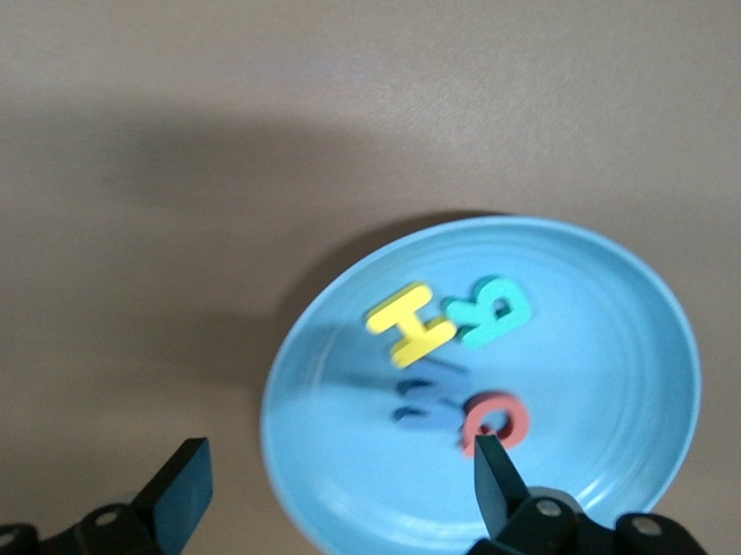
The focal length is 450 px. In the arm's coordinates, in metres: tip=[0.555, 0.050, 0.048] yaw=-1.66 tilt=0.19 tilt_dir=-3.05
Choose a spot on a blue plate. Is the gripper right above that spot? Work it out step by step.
Blue plate: pixel (602, 348)
Spot straight below the gripper: (345, 377)
Gap right in the picture ≈ 0.122 m
Gap up in the picture ≈ 0.011 m
Picture right, in the arm's axes = (cos(yaw), sin(yaw)) = (cos(-1.66), sin(-1.66)) = (-0.089, -0.996)
Picture up, in the arm's axes = (-sin(yaw), cos(yaw)) = (0.996, -0.089)
Move = gap right * picture right + gap up * picture up = 0.122 * (-0.089, -0.996) + 0.011 * (0.996, -0.089) = (0.000, -0.122) m
Target = tip + move = (0.555, 0.050) + (0.000, -0.122) = (0.555, -0.072) m
Length of the move = sqrt(0.000^2 + (-0.122)^2) = 0.122 m
Lined up (within 0.02 m)? 0.122 >= 0.02, so no
